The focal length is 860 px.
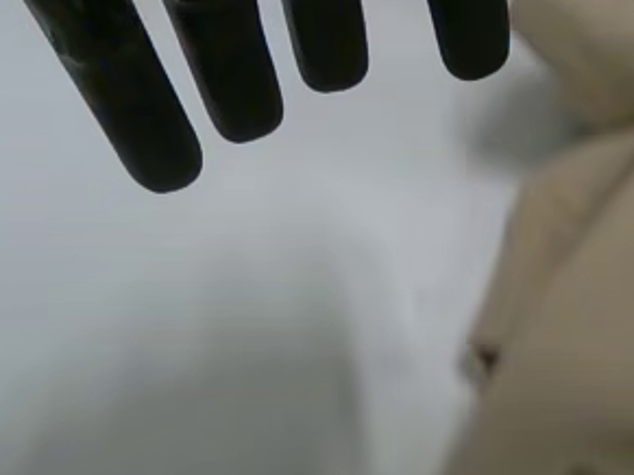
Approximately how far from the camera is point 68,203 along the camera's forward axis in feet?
1.036

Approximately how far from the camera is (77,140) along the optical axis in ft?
1.165

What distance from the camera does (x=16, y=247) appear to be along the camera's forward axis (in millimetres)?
293

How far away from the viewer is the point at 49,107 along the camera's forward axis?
0.380m

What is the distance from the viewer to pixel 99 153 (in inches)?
13.65

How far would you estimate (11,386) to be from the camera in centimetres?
23.8

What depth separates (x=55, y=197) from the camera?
319 mm
